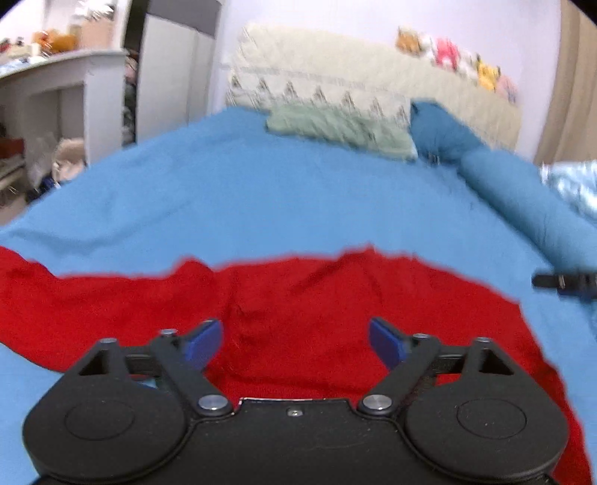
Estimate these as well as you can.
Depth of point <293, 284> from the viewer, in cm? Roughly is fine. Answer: 30 cm
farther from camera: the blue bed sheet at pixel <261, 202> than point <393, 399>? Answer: yep
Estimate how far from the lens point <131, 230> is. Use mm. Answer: 328 mm
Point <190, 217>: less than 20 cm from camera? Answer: nope
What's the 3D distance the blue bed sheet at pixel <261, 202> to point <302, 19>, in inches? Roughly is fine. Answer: 57 in
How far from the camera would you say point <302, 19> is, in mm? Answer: 1159 mm
